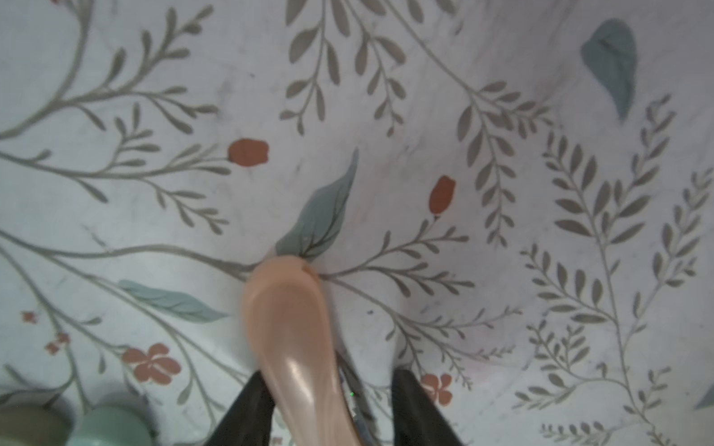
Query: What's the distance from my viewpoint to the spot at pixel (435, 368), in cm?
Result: 9.7cm, roughly.
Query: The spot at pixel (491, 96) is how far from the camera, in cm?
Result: About 7.2cm.
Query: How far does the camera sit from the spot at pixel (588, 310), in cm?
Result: That's 9.5cm.
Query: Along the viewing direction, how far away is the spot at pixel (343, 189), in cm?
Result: Estimated at 7.6cm.
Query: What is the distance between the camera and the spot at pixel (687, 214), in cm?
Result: That's 8.7cm.
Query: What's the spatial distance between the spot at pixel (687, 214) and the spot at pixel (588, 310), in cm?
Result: It's about 3.4cm.
